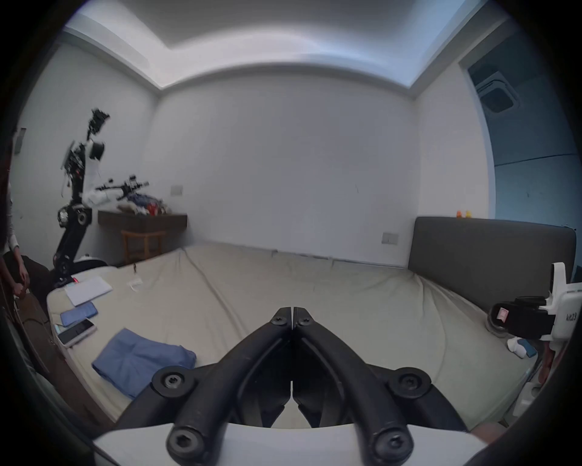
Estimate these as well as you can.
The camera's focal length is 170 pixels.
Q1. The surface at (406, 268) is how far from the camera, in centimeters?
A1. Roughly 135.5 centimeters from the viewpoint.

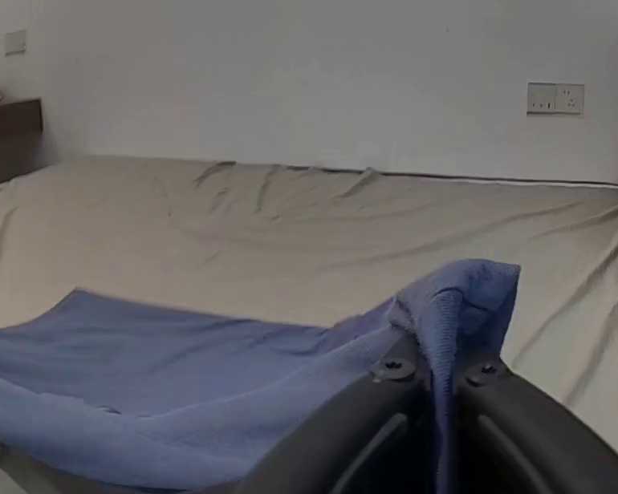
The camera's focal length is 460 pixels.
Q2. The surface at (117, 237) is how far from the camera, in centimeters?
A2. Roughly 94.8 centimeters from the viewpoint.

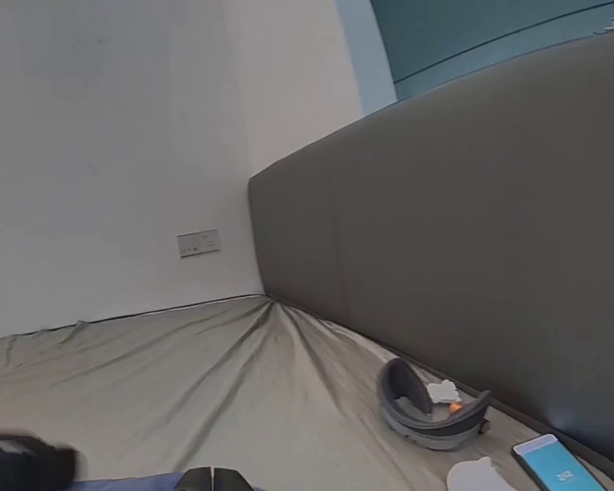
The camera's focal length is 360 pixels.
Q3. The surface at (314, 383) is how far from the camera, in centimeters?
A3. Roughly 62.5 centimeters from the viewpoint.

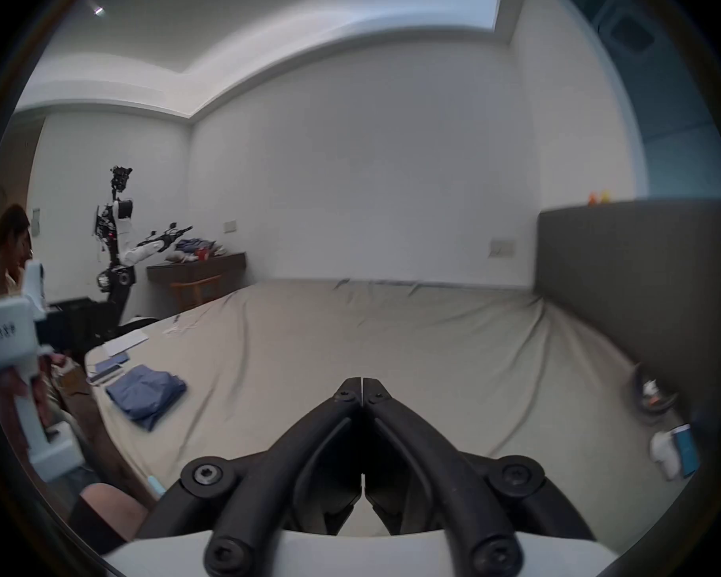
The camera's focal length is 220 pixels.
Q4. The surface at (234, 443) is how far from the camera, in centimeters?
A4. Roughly 30.3 centimeters from the viewpoint.

